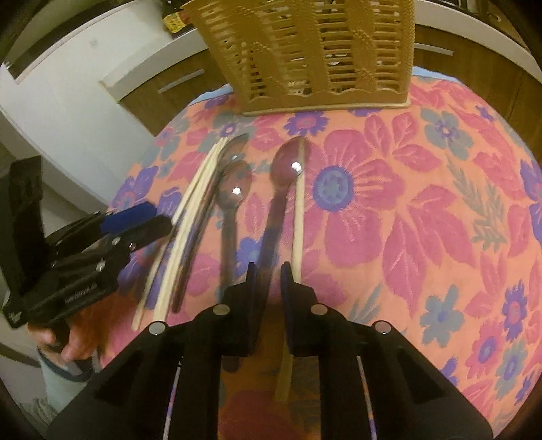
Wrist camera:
Does the floral cloth at 423,202 lie farther from the camera than the spot at 172,185? Yes or no? No.
How far off is the spot at 150,222 from whoever took this picture in m? A rough figure will do. Leave out the unit. 0.14
quick q: the spot at 297,67 farther from cam than the spot at 433,163? Yes or no? Yes.
